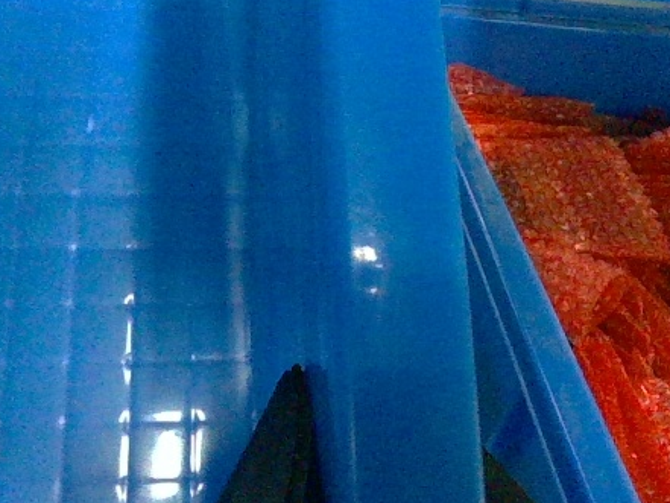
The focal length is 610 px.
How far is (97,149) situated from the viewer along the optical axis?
23.7cm

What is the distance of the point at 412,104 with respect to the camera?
0.076 meters

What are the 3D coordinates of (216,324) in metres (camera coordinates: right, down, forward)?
(-0.044, 0.027, 0.224)

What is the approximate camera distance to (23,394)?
0.662 ft

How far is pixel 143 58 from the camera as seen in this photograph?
0.251 meters

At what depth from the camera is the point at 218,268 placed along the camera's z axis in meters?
0.230

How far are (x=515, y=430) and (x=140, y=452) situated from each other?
134 millimetres

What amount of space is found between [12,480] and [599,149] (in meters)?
0.438

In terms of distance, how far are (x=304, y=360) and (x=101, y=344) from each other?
14.0cm

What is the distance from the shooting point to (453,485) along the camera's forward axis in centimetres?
6.6

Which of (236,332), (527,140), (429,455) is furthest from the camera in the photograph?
(527,140)

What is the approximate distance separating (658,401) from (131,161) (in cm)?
26.9

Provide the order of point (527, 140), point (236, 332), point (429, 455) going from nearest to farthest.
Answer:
point (429, 455) → point (236, 332) → point (527, 140)

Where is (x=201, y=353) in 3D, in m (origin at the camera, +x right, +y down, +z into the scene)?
(-0.048, 0.037, 0.218)

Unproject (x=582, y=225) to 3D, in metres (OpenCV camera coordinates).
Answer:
(0.165, -0.017, 0.418)

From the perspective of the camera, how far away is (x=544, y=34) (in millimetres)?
514

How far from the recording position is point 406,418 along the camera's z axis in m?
0.068

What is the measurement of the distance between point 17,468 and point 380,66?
7.29 inches

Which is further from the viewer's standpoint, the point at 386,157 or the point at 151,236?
the point at 151,236

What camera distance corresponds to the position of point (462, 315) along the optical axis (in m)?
0.071

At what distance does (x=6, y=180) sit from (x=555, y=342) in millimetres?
221
